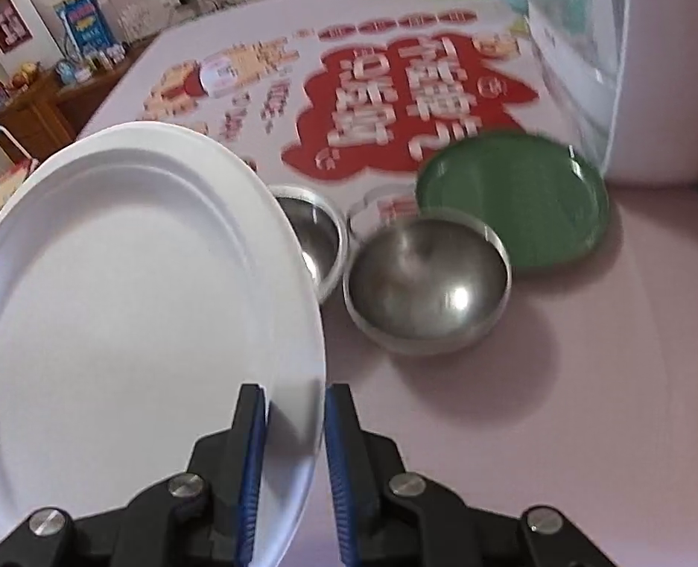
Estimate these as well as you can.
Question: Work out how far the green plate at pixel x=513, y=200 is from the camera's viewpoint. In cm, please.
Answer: 38.4 cm.

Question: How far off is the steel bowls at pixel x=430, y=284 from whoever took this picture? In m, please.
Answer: 0.321 m.

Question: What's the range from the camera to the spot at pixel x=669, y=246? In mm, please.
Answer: 326 mm.

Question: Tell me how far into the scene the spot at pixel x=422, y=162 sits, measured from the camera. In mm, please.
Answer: 443 mm.

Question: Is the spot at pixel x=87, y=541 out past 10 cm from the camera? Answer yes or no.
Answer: No.

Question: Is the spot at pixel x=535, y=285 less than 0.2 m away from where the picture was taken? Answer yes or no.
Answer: No.

